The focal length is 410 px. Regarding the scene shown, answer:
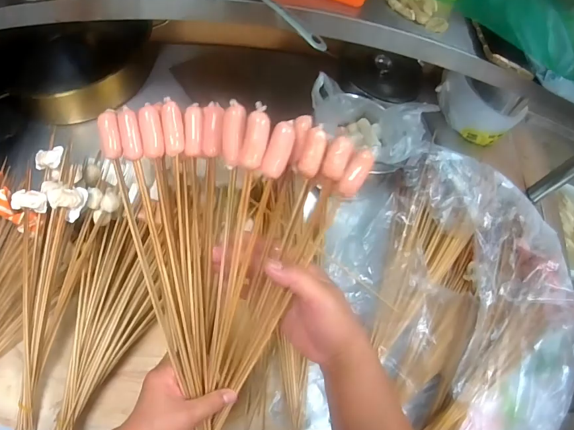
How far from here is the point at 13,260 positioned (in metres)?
0.458

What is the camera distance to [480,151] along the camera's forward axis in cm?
83.1

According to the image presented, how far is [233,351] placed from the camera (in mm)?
372

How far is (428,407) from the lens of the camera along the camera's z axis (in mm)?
536

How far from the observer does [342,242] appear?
611 millimetres

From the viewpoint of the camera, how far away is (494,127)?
75.4cm

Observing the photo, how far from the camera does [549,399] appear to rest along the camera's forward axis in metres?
0.444

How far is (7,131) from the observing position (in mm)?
542

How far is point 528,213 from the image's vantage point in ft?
2.105
